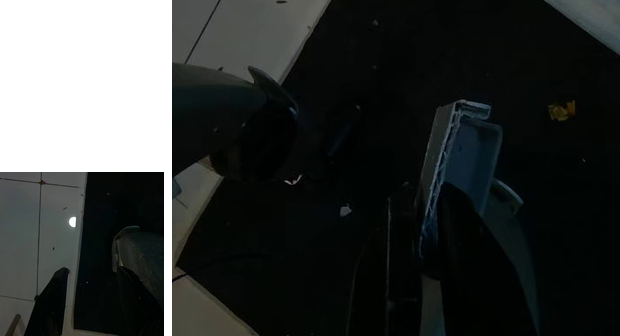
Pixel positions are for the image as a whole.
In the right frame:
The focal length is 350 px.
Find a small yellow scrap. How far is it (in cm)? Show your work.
Position in the image: (561, 111)
Edges: (549, 113), (576, 109)
Apparent size = √((576 - 549)² + (113 - 109)²) = 27 px
Physical size ≈ 4.2 cm
Distance = focal length × physical size / apparent size = 350 × 4.2 / 27 = 54.4 cm
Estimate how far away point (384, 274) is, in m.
0.073
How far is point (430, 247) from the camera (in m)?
0.090
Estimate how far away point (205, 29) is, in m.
0.720
